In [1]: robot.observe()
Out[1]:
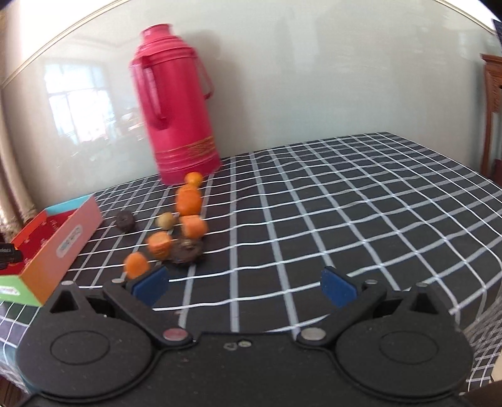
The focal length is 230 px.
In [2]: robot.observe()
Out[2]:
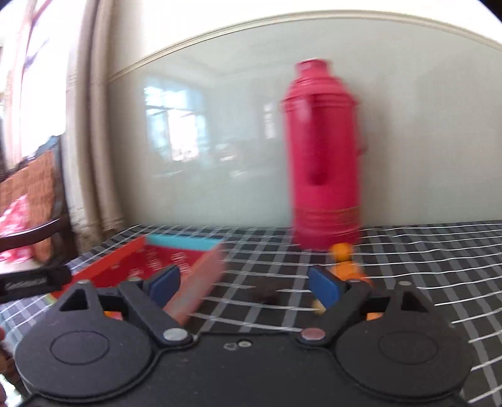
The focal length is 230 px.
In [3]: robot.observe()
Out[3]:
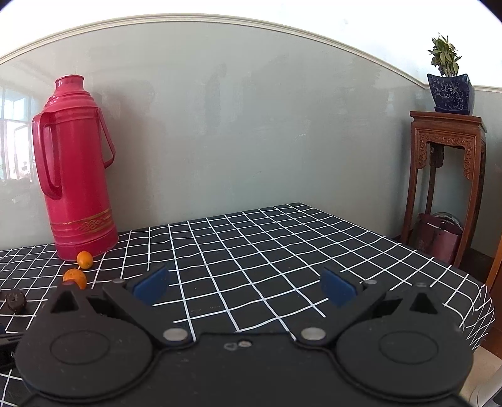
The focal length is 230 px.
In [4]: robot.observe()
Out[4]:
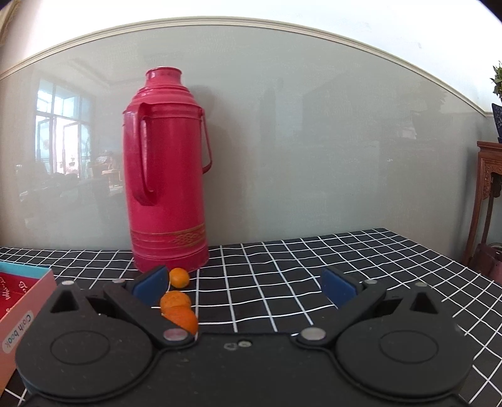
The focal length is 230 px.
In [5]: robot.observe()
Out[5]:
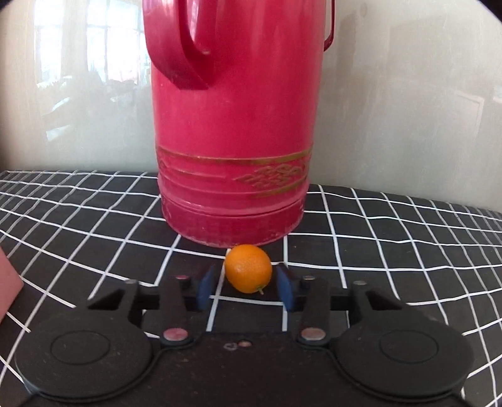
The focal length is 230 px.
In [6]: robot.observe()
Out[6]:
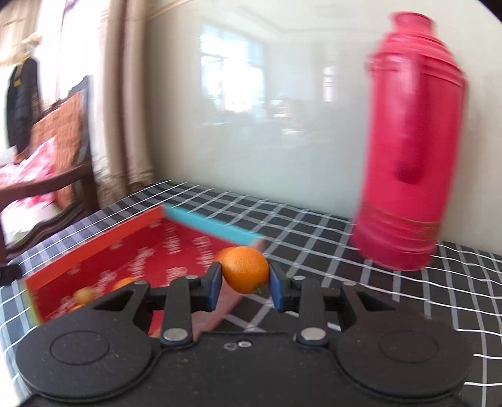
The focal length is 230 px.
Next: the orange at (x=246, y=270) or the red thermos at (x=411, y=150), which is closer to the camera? orange
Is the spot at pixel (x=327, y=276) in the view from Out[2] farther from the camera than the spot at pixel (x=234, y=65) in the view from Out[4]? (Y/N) N
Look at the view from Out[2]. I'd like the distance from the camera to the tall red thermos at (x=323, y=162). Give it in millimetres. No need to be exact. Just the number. 364
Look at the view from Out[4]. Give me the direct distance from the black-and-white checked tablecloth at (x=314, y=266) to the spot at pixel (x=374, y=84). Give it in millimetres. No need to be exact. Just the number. 529
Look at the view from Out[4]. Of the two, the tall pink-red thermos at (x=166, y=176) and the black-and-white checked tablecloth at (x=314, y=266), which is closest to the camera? tall pink-red thermos
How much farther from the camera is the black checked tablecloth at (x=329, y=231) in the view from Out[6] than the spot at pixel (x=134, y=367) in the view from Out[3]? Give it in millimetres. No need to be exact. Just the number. 324
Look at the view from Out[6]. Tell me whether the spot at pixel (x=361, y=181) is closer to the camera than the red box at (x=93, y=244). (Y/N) N
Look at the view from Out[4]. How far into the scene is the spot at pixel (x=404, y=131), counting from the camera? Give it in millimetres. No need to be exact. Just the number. 555
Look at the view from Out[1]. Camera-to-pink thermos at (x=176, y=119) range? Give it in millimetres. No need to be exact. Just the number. 412
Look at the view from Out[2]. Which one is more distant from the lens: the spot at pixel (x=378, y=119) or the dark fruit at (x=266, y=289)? spot at pixel (x=378, y=119)
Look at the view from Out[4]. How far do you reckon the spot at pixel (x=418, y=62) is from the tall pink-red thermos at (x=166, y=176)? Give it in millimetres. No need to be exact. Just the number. 906
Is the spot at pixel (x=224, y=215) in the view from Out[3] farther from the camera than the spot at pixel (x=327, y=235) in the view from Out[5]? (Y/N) Y
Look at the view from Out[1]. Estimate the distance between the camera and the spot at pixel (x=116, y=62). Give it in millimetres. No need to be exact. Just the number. 452
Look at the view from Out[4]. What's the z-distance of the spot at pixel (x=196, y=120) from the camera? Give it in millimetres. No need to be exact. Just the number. 355
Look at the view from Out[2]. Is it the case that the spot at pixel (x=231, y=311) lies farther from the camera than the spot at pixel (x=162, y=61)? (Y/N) N
